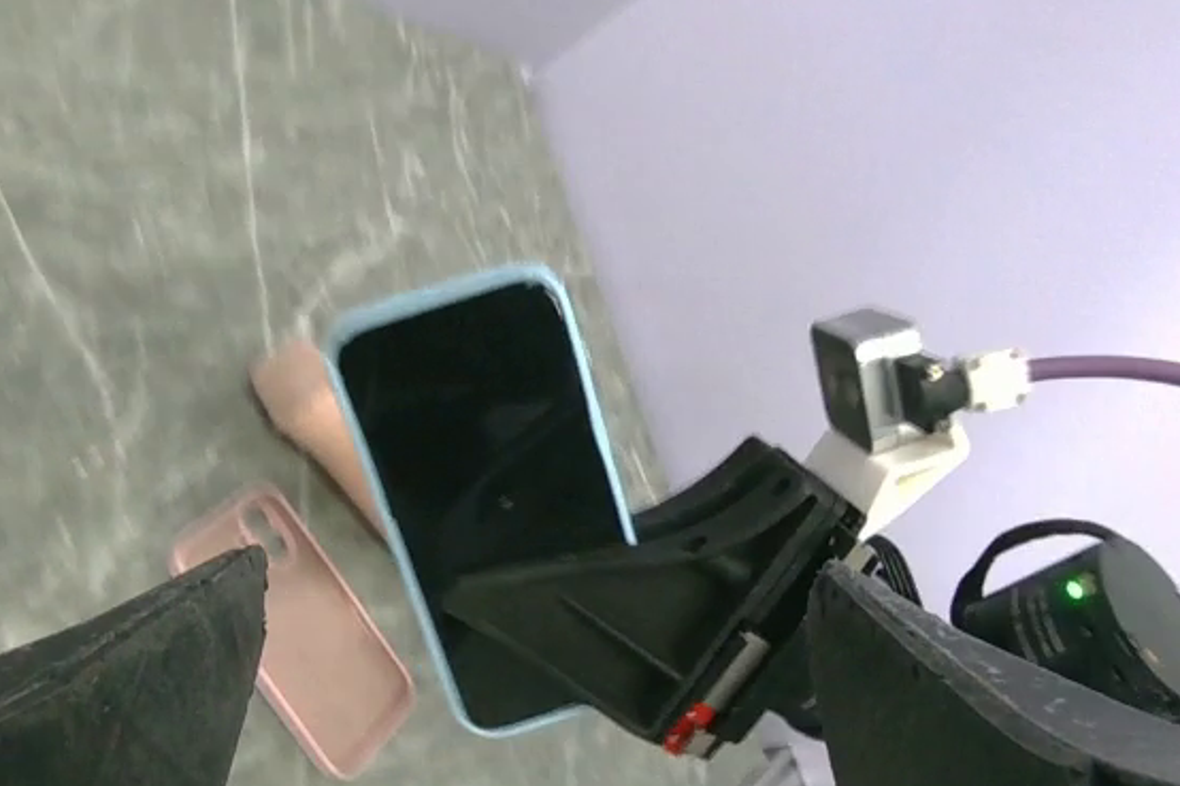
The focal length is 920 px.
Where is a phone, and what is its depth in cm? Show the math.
Position in the image: (459, 358)
Edges: (388, 538), (612, 463)
Apparent size = √((612 - 388)² + (538 - 463)²) = 236 px
Real size ≈ 7.5 cm
Distance from the camera = focal length × real size / apparent size = 920 × 7.5 / 236 = 29.2 cm
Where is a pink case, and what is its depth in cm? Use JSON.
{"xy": [333, 682], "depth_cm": 50.0}
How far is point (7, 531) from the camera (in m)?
0.395
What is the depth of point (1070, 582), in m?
0.285
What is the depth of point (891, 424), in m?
0.299
